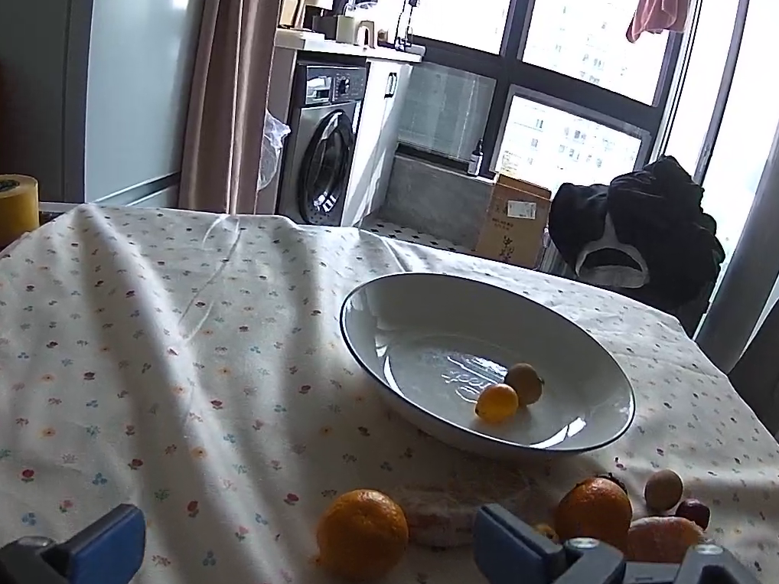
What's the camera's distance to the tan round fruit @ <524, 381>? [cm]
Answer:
35.0cm
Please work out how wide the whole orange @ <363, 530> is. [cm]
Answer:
3.9cm
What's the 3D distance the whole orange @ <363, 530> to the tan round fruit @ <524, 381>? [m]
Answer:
0.180m
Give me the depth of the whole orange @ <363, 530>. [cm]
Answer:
22.6cm
